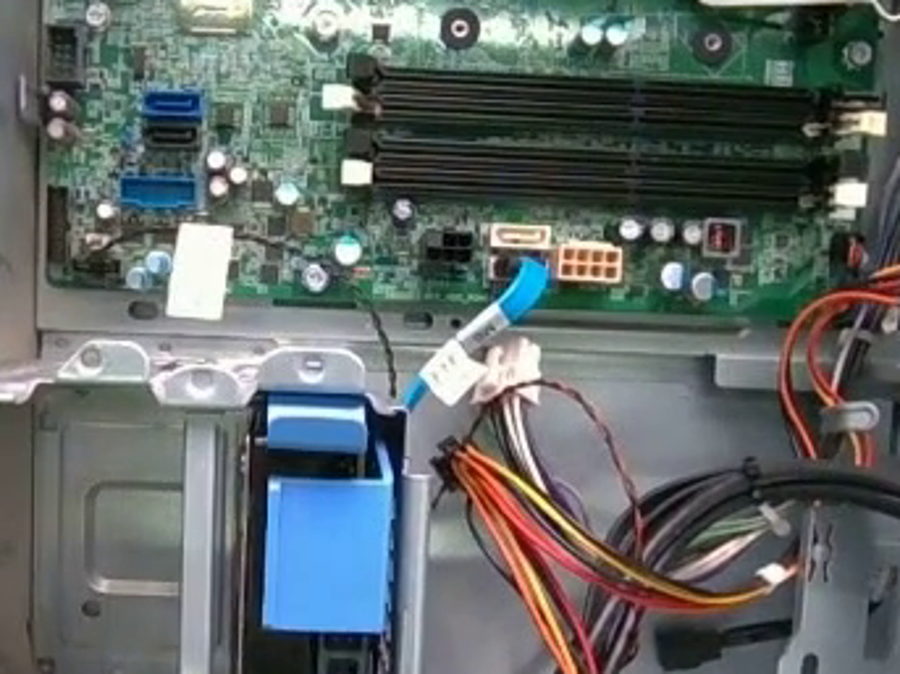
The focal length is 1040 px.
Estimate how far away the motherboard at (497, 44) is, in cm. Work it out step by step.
Physical size ≈ 24.5 cm
Edges: (45, 28), (877, 58)
Size in pixels = sqrt((877 - 45)^2 + (58 - 28)^2) = 833 px
Depth = focal length * physical size / size in pixels = 1040 * 24.5 / 833 = 30.6 cm
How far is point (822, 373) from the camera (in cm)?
31.0
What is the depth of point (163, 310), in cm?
31.5
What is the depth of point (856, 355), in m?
0.30
